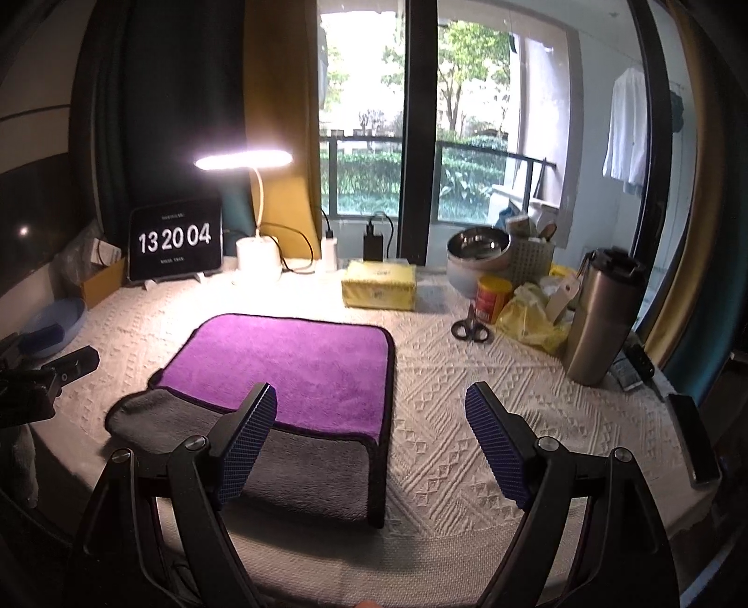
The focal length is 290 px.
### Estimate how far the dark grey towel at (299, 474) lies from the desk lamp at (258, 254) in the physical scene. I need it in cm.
46.2

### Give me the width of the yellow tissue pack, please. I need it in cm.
11.8

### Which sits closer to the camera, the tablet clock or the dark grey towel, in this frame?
dark grey towel

